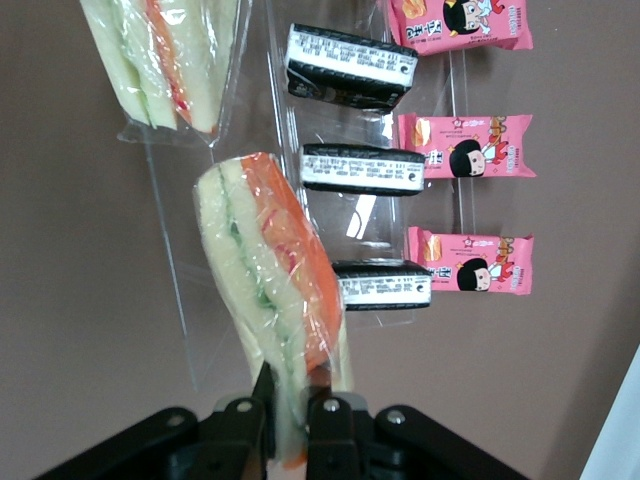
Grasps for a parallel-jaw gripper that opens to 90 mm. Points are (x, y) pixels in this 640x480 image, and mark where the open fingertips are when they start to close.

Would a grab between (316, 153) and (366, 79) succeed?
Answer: No

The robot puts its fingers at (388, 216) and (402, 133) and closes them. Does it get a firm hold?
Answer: Yes

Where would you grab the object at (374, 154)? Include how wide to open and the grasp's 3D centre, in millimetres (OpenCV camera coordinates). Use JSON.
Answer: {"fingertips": [[348, 210], [355, 131]], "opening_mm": 51, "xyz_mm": [18, -45, 253]}

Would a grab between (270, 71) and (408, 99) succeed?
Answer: Yes

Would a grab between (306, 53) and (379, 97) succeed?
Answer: No

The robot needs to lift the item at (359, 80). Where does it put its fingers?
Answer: [[335, 118], [351, 32]]

